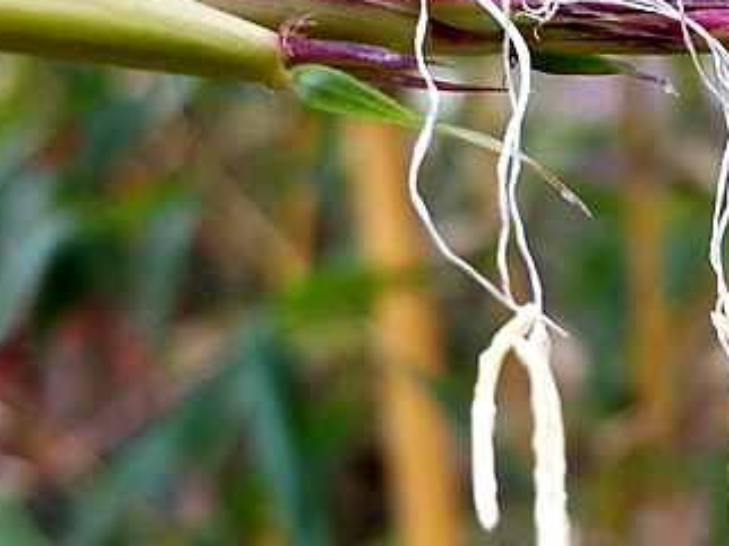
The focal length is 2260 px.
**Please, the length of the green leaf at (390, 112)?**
Approximately 11mm.

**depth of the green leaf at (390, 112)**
Approximately 75mm.

